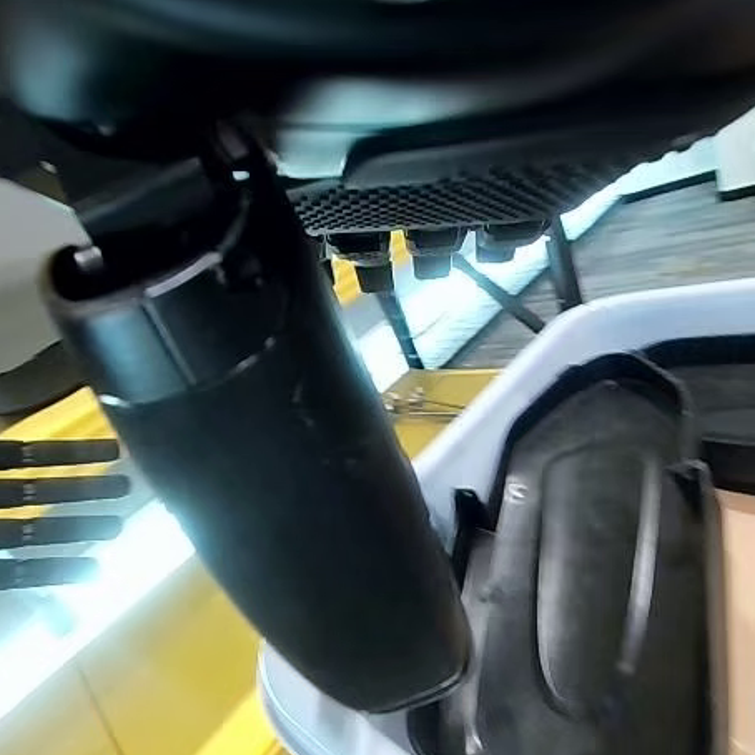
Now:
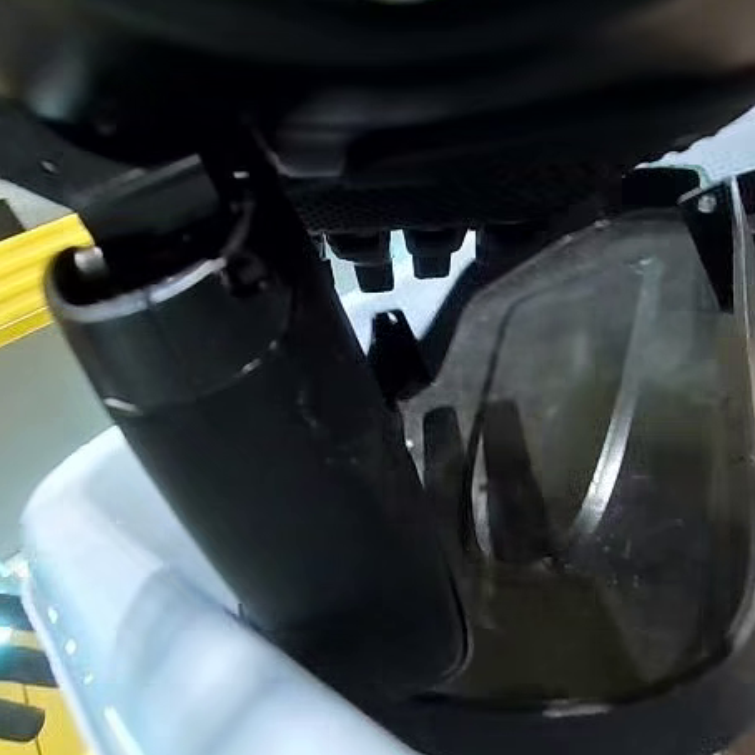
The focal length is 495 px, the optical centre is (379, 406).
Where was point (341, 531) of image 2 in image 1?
on the gripper
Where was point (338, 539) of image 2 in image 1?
on the gripper
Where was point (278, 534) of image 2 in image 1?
on the gripper
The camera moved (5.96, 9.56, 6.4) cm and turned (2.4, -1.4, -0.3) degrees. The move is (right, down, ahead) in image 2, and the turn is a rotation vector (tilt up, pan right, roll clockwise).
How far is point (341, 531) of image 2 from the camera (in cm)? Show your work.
Match in image 1: it moves with the camera, so can't triangulate
Depth by eye ≈ 6.6 cm
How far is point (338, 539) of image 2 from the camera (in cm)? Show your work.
Match in image 1: it moves with the camera, so can't triangulate
Depth by eye ≈ 6.7 cm
